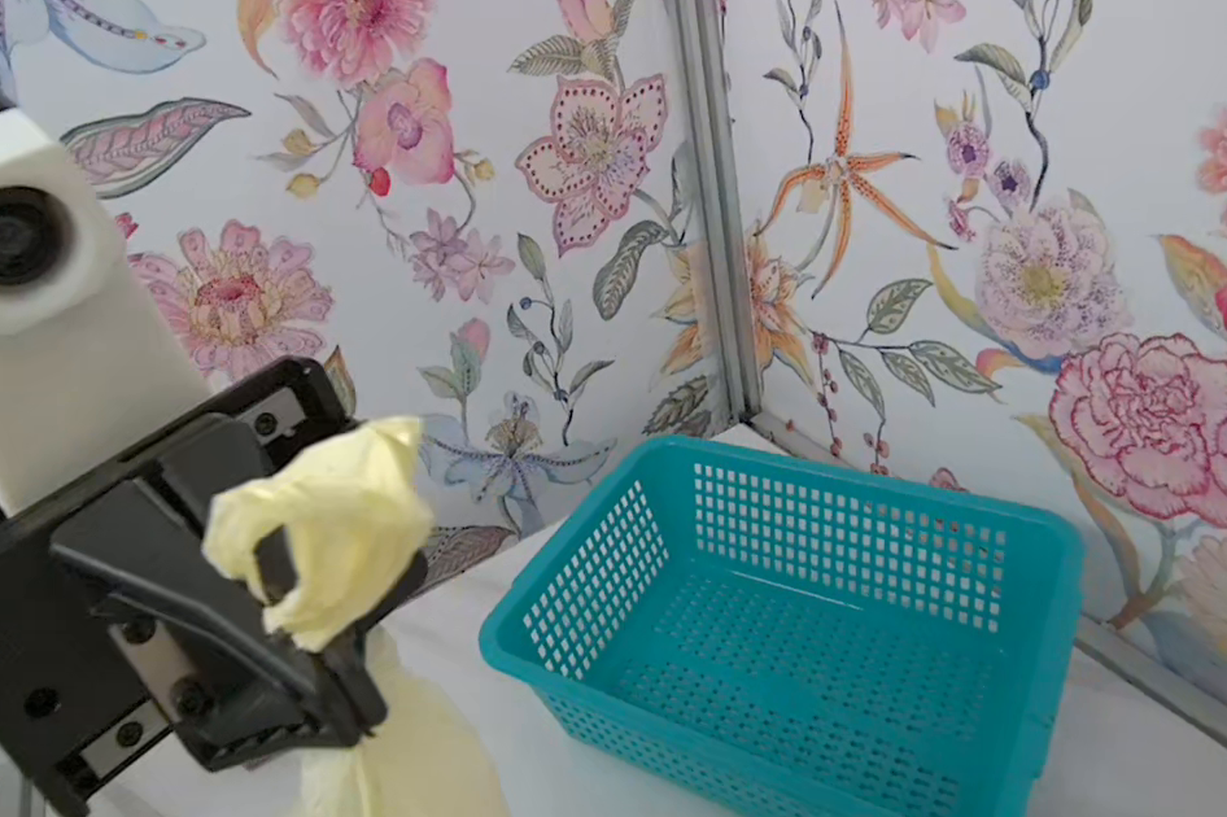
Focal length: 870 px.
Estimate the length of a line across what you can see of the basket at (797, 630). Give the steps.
True span ≈ 35.9 cm
Edge pixels: (553, 538), (1052, 725)
Span in the image = √((1052 - 553)² + (725 - 538)²) = 533 px
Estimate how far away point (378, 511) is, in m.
0.129
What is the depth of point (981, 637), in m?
0.651
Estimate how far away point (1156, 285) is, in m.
0.546
